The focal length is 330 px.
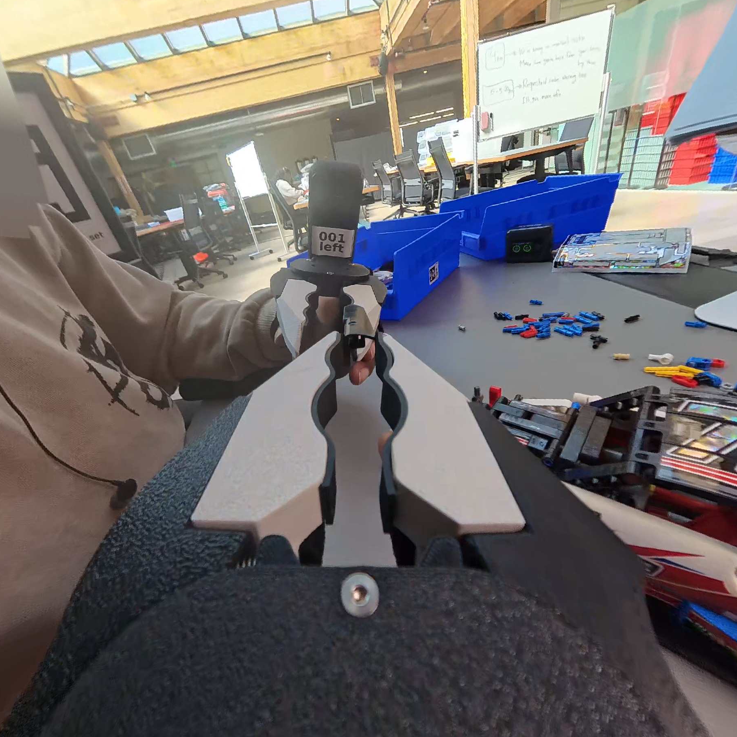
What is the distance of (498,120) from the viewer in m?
2.556

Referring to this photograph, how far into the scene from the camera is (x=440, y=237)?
55.4cm

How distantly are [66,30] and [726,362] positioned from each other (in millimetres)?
6052

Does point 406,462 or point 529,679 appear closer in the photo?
point 529,679

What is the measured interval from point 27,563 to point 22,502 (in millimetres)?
33

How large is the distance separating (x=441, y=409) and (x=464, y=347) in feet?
1.041

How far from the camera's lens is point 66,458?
213mm

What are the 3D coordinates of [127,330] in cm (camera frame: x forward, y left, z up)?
(35.9, 26.8, 4.3)

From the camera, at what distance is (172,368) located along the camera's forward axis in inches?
15.62

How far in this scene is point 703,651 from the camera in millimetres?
138

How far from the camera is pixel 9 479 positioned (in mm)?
179

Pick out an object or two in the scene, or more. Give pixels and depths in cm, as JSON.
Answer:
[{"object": "blue plastic bins", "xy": [521, 216], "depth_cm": 62.0}]

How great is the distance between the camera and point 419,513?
0.230ft

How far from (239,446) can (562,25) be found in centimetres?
352.6

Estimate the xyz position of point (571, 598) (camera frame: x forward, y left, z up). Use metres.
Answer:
(0.054, -0.033, -0.037)

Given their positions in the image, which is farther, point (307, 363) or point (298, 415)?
point (307, 363)

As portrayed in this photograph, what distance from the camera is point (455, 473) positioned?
7.4cm
